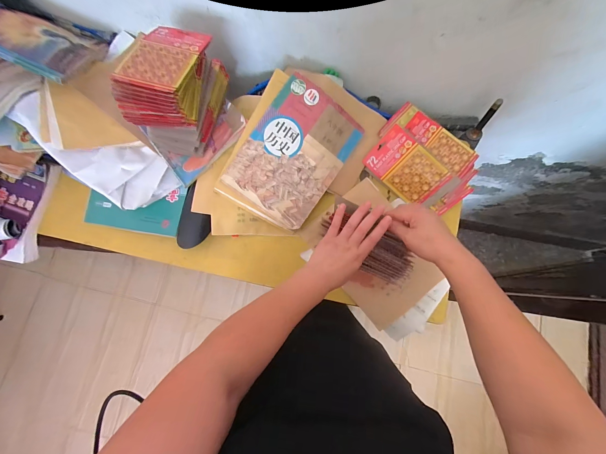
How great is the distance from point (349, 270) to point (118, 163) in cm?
51.4

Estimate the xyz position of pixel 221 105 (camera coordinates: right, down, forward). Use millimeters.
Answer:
(-172, -257, 549)

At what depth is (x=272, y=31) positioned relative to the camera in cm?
49.3

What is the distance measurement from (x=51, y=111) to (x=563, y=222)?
1.56 metres

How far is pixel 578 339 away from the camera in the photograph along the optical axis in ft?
3.86

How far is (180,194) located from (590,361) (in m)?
1.79

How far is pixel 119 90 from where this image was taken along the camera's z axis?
0.39 m

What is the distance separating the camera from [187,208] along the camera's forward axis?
543 millimetres

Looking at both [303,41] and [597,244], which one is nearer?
[303,41]

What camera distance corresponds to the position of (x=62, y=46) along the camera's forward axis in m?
0.51

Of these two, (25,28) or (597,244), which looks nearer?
(25,28)

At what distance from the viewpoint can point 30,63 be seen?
47.4 centimetres

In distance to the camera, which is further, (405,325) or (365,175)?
(365,175)

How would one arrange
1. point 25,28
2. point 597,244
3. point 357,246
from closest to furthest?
point 357,246, point 25,28, point 597,244

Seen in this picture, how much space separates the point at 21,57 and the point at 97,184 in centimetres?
25.1

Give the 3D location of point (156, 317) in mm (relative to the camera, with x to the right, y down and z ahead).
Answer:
(-737, 458, 1311)

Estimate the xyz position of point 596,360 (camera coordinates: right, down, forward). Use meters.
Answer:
(1.308, 0.595, 1.160)

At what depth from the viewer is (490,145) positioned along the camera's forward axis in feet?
2.26

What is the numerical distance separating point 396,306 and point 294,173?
1.088 feet

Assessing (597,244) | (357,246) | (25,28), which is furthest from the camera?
(597,244)

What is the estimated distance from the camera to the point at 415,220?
0.38 metres

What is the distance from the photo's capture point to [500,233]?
1.25 meters

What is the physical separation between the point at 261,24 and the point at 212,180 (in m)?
0.30
